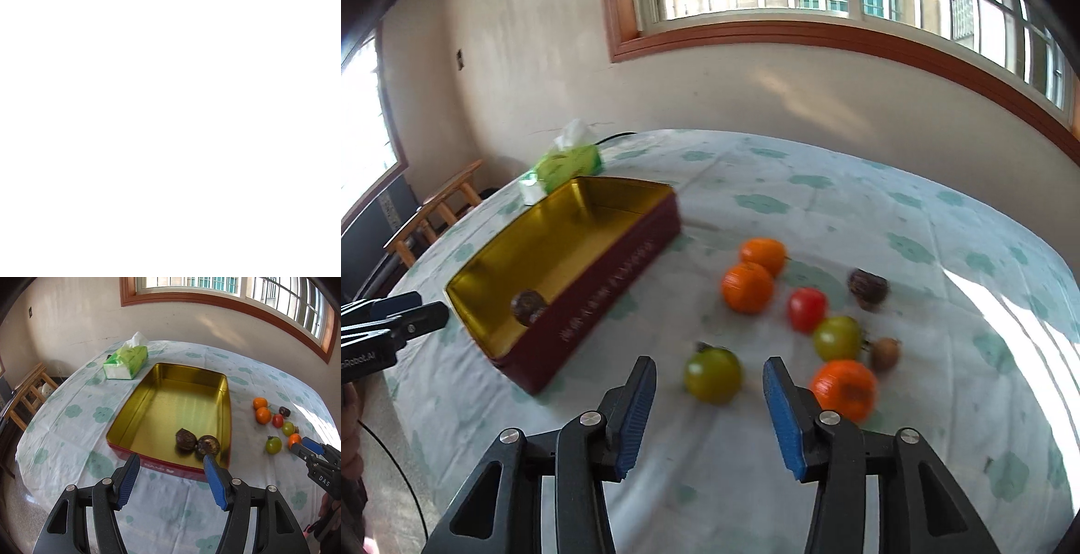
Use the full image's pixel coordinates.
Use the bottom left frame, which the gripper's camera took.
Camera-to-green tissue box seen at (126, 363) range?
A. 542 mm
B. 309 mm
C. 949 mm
B
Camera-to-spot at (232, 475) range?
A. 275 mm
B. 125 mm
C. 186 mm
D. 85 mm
C
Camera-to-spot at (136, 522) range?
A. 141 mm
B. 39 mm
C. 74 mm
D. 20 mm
A
